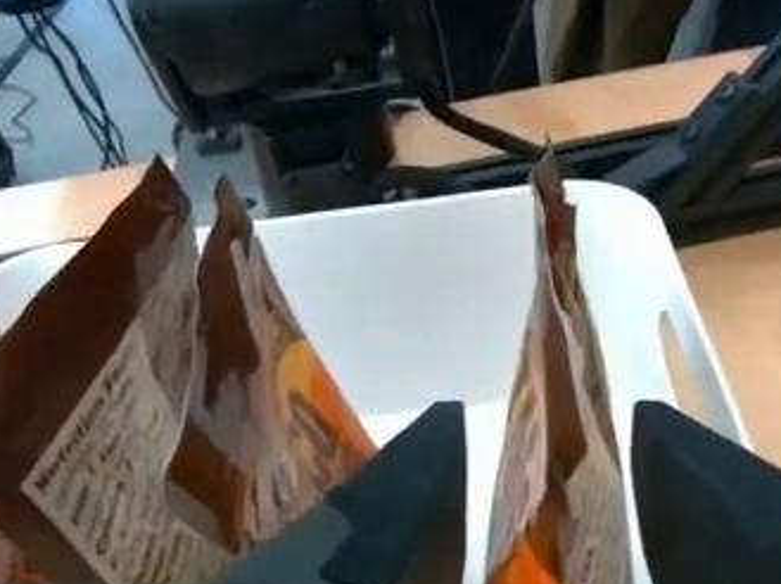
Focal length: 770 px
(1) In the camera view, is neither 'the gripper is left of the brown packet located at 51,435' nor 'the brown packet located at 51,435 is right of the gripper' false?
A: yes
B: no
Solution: B
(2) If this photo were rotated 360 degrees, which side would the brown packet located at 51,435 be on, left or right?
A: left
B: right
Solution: A
